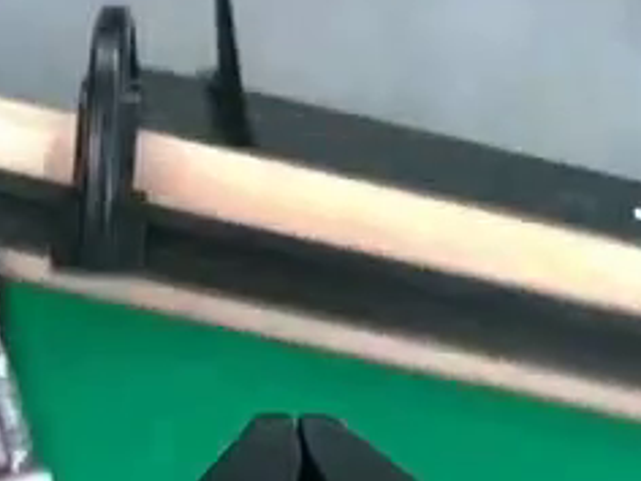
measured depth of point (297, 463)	0.09 m
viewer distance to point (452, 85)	1.23 m
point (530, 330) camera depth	0.27 m
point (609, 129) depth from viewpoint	1.25 m
